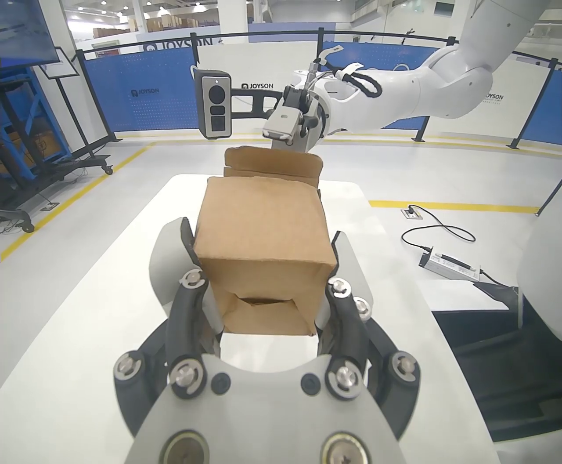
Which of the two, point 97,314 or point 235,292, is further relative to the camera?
point 97,314

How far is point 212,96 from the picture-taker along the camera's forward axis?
8.71 inches

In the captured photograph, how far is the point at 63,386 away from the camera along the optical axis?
23.0 cm

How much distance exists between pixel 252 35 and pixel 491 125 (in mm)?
3526

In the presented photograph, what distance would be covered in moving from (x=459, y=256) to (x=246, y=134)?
9.103 ft

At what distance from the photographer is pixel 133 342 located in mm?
278

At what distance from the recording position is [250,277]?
0.328 ft

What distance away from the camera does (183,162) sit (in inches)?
92.46

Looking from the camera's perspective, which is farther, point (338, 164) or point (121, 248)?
point (338, 164)

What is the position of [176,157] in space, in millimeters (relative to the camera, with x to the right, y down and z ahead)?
(-1101, -930, 2469)

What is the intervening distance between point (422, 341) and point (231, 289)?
0.323 m

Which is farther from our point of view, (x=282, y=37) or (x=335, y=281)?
(x=282, y=37)

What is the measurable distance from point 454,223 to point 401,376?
1917 mm

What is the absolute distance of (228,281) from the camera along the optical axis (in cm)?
10.2

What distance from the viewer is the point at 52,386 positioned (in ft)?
0.750

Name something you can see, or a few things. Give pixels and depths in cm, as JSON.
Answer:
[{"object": "power brick", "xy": [448, 264], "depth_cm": 109.2}]

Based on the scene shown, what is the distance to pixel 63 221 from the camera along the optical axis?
60.95 inches

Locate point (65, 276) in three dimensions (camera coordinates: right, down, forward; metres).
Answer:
(-1.170, 0.233, 1.142)
